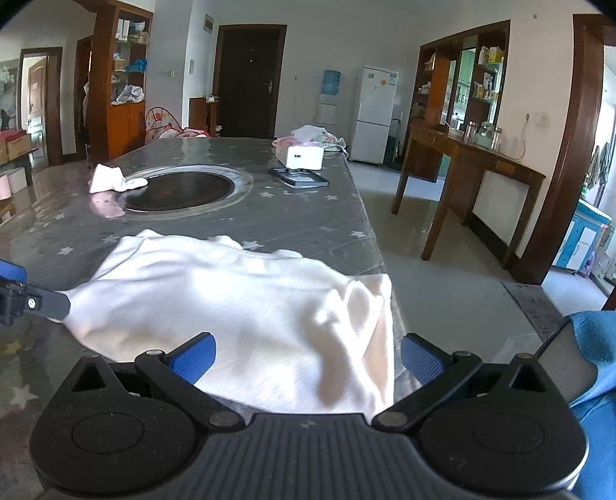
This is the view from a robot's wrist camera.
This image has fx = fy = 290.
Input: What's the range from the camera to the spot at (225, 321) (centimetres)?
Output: 18.7 centimetres
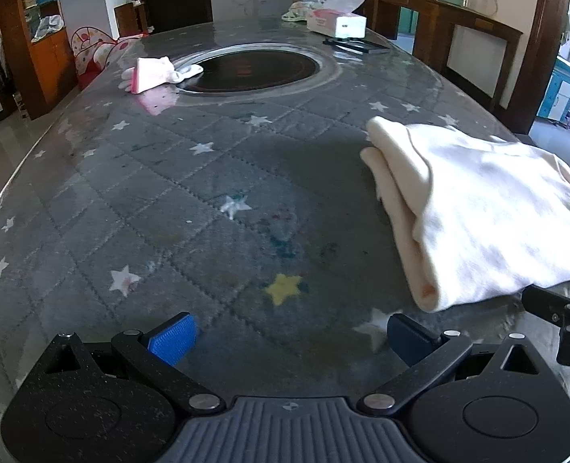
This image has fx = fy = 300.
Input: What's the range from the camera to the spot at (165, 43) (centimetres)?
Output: 64.2 centimetres
